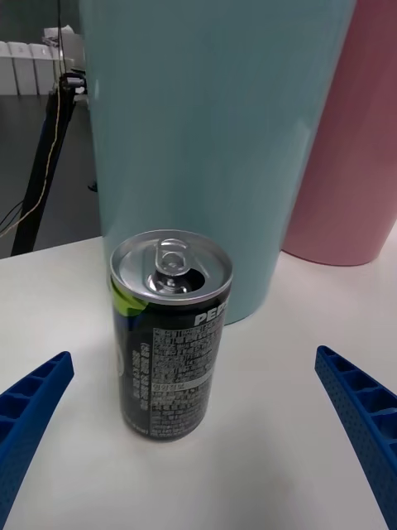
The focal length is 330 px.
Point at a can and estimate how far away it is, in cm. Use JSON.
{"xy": [169, 304], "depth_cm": 11.9}
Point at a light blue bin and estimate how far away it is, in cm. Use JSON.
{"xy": [225, 122], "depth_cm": 15.7}
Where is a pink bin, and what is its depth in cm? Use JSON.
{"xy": [347, 195], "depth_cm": 29.3}
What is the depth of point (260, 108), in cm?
15.8
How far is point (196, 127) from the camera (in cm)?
15.8
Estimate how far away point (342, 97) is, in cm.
25.4
